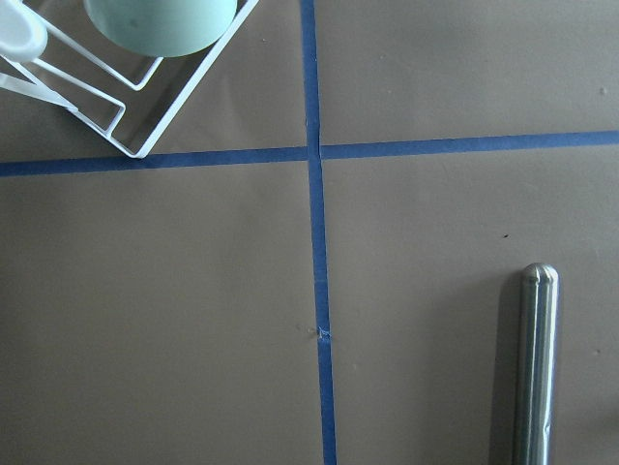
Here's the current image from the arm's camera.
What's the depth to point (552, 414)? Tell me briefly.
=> Somewhere near 34.4 cm.
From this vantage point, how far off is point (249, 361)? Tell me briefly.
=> Looks like 33.6 cm.
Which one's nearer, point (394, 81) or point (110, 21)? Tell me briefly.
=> Point (110, 21), I think.
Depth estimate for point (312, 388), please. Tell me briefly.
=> The depth is 33.9 cm.
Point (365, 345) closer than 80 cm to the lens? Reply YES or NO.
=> YES
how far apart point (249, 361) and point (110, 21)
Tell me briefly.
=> Straight line: 23.7 cm.
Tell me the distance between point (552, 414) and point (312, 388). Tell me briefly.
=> About 18.6 cm, straight-line.
